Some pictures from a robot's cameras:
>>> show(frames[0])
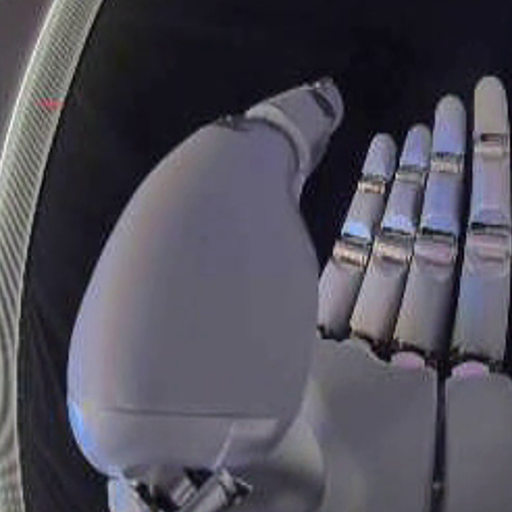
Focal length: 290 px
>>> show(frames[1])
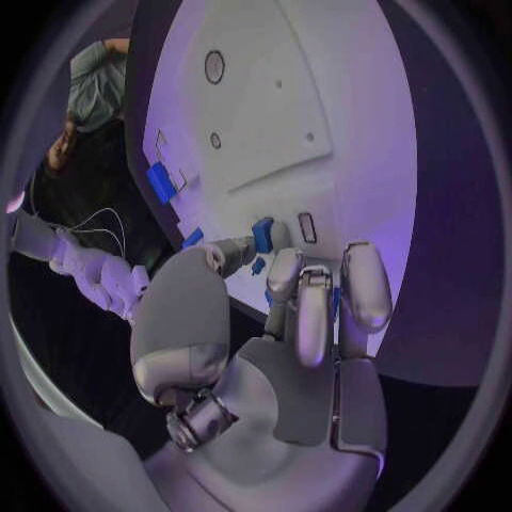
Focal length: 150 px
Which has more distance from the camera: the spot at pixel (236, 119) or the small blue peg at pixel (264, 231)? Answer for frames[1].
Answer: small blue peg at pixel (264, 231)
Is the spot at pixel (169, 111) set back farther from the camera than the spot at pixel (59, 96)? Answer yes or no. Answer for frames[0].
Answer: no
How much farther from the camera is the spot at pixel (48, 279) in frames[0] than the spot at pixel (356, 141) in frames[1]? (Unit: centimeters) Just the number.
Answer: 79.7
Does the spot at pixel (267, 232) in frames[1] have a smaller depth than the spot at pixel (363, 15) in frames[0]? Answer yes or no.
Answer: yes
